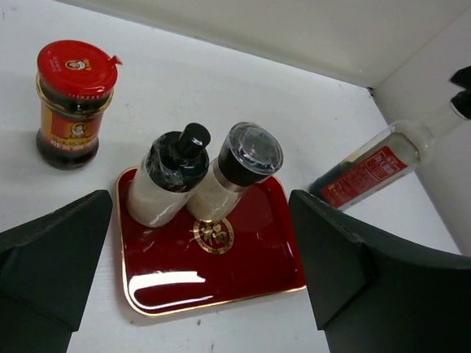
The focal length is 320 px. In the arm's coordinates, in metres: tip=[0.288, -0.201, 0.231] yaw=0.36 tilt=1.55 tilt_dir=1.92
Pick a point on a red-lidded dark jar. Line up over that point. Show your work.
Red-lidded dark jar: pixel (76, 78)
Where the gripper would land: (105, 304)
Error right in the picture ≈ -0.079 m
Error up in the picture ≈ 0.140 m
Picture right, in the arm's axes = (cos(yaw), sin(yaw)) = (cos(0.36), sin(0.36)) = (0.936, 0.352)
Picture up, in the arm's axes = (-sin(yaw), cos(yaw)) = (-0.352, 0.936)
Move = error right * picture right + error up * picture up = -0.079 * (0.936, 0.352) + 0.140 * (-0.352, 0.936) = (-0.123, 0.103) m
Target = tip + move = (0.288, -0.201) + (-0.123, 0.103) = (0.165, -0.098) m
Distance to move = sqrt((-0.123)^2 + 0.103^2) = 0.160 m
Lined up before moving (within 0.02 m)? 0.160 >= 0.02, so no
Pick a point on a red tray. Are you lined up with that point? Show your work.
Red tray: pixel (188, 263)
Where the gripper would land: (105, 304)
Error right in the picture ≈ 0.083 m
Error up in the picture ≈ 0.052 m
Picture right, in the arm's axes = (cos(yaw), sin(yaw)) = (cos(0.36), sin(0.36)) = (0.936, 0.352)
Picture up, in the arm's axes = (-sin(yaw), cos(yaw)) = (-0.352, 0.936)
Move = error right * picture right + error up * picture up = 0.083 * (0.936, 0.352) + 0.052 * (-0.352, 0.936) = (0.059, 0.078) m
Target = tip + move = (0.288, -0.201) + (0.059, 0.078) = (0.347, -0.123) m
Distance to move = sqrt(0.059^2 + 0.078^2) = 0.098 m
Lined up (within 0.02 m)? 0.098 >= 0.02, so no
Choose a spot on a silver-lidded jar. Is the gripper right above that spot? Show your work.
Silver-lidded jar: pixel (250, 157)
Where the gripper would land: (105, 304)
Error right in the picture ≈ 0.088 m
Error up in the picture ≈ 0.112 m
Picture right, in the arm's axes = (cos(yaw), sin(yaw)) = (cos(0.36), sin(0.36)) = (0.936, 0.352)
Picture up, in the arm's axes = (-sin(yaw), cos(yaw)) = (-0.352, 0.936)
Move = error right * picture right + error up * picture up = 0.088 * (0.936, 0.352) + 0.112 * (-0.352, 0.936) = (0.043, 0.136) m
Target = tip + move = (0.288, -0.201) + (0.043, 0.136) = (0.331, -0.065) m
Distance to move = sqrt(0.043^2 + 0.136^2) = 0.143 m
Lined up (within 0.02 m)? 0.143 >= 0.02, so no
